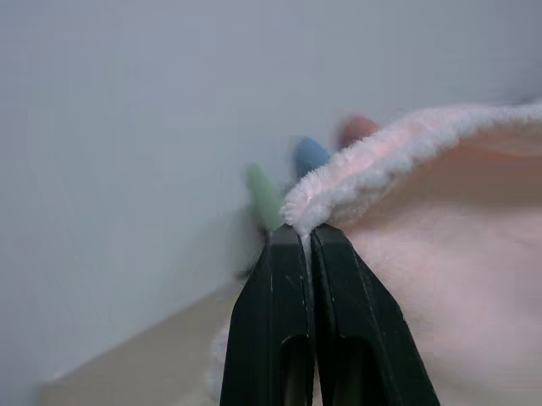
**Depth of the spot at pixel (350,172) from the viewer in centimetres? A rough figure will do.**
9 cm.

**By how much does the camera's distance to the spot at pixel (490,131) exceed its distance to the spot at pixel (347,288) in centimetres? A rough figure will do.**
3 cm.

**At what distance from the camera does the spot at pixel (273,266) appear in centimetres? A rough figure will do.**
7 cm.

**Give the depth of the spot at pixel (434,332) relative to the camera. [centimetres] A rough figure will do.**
10 cm.

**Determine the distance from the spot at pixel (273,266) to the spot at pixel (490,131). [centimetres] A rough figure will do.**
7 cm.

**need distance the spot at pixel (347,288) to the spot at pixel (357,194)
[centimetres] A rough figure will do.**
3 cm.

